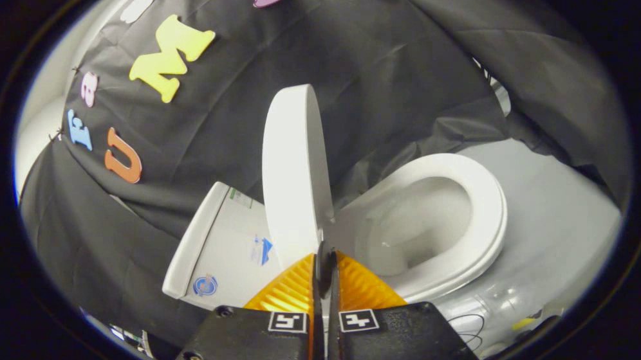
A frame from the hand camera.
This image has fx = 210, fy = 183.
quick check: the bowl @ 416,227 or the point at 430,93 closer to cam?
The bowl @ 416,227.
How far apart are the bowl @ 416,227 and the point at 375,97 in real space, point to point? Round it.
28 inches.
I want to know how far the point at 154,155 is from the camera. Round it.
33 inches.
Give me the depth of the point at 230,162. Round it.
38 inches.
